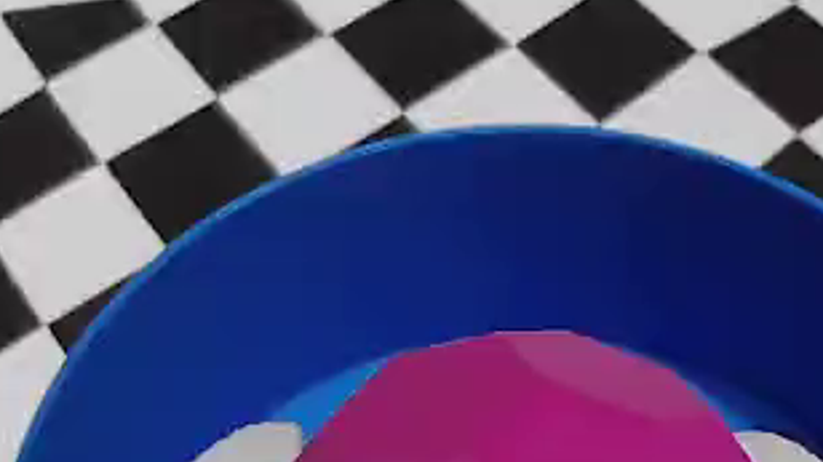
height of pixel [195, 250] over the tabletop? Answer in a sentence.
Relative to the tabletop, the height of pixel [195, 250] is 0.037 meters.

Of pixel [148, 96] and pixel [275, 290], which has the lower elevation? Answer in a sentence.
The one that's lower is pixel [148, 96].

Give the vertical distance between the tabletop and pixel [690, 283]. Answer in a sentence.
Measured up from the tabletop, pixel [690, 283] is at 0.016 meters.

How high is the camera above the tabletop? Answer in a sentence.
The lens's height over the tabletop is 0.157 meters.

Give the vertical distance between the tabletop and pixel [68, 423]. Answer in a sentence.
Measured up from the tabletop, pixel [68, 423] is at 0.035 meters.

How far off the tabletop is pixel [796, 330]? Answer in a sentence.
Pixel [796, 330] is 0.017 meters above the tabletop.

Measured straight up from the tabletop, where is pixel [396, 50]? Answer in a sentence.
Relative to the tabletop, the height of pixel [396, 50] is 0.000 meters.

